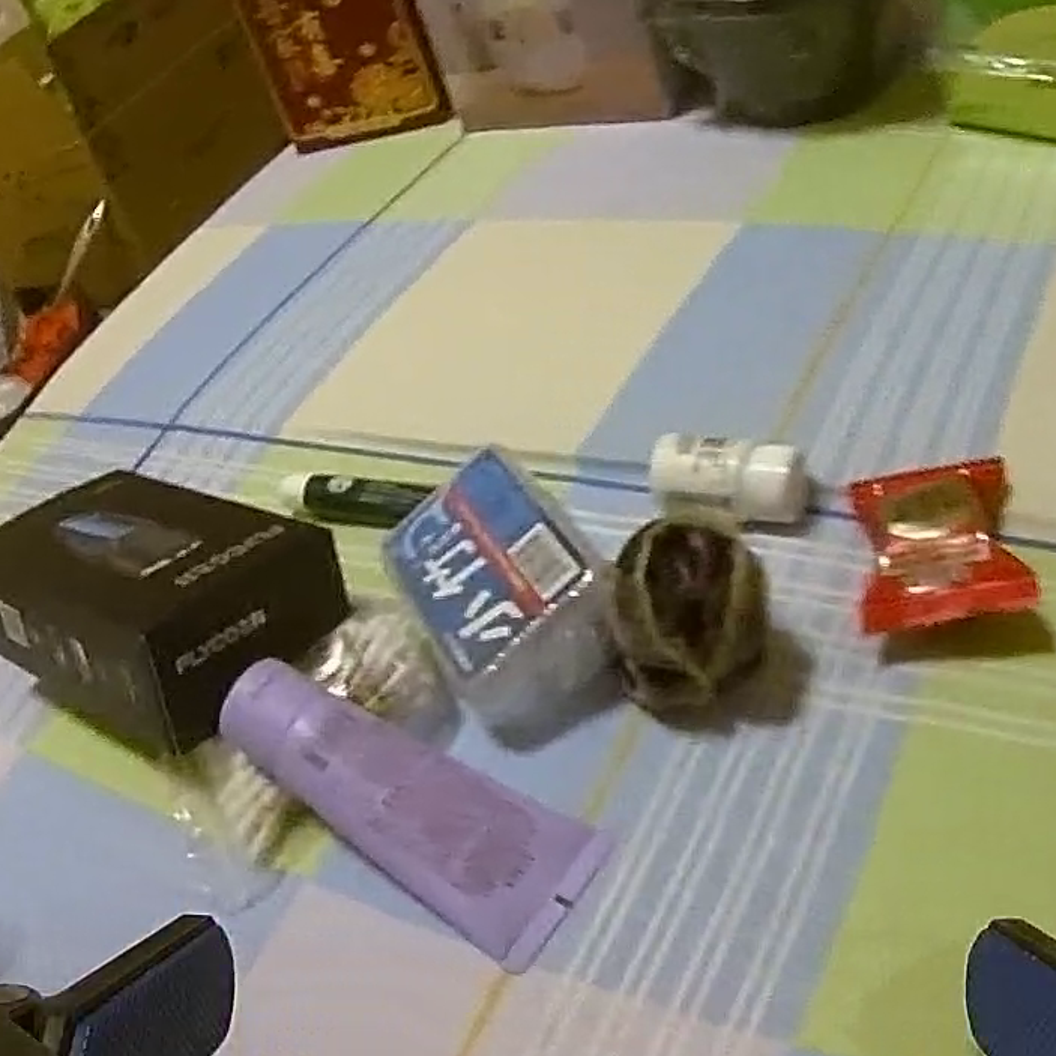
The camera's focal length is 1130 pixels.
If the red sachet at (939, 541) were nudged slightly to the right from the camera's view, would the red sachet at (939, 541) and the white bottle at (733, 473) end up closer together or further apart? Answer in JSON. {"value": "further apart"}
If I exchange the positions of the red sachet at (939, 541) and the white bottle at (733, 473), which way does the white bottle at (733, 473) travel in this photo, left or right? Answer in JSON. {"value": "right"}
